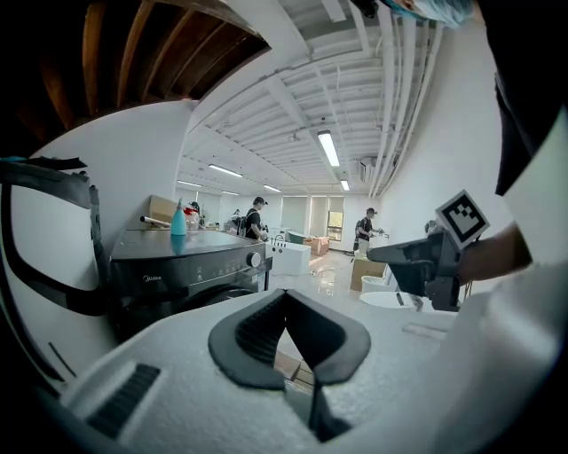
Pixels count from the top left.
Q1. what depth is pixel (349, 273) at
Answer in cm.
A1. 323.2 centimeters, roughly.

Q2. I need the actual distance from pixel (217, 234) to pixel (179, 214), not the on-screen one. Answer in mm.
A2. Looks like 245 millimeters.

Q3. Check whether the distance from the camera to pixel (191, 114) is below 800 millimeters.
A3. no

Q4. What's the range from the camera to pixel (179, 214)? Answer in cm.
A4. The depth is 59.5 centimeters.

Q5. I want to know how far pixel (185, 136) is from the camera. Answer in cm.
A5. 136.2 centimeters.

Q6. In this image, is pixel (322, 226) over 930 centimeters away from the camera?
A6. no

